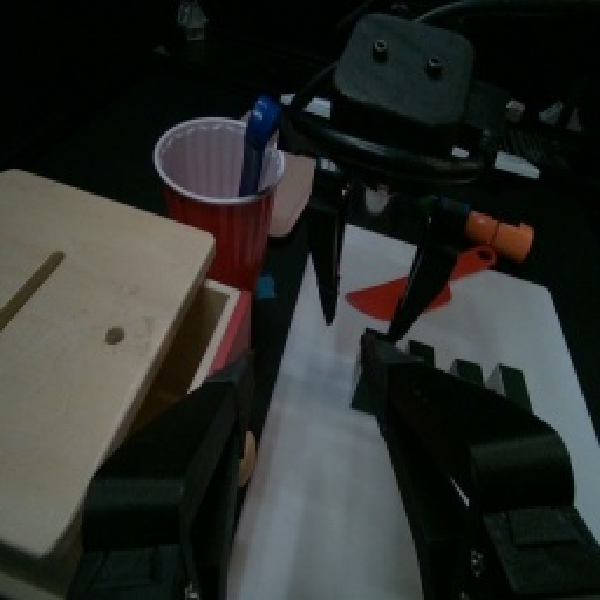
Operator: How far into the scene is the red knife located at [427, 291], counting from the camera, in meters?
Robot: 0.224 meters
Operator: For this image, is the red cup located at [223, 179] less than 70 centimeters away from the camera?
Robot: yes
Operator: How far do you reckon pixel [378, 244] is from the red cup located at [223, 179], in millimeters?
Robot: 187 millimeters
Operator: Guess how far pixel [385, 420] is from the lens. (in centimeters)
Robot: 12.4 centimeters
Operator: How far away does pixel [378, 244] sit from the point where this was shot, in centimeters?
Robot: 40.7 centimeters
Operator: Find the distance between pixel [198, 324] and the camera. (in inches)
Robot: 8.5 inches
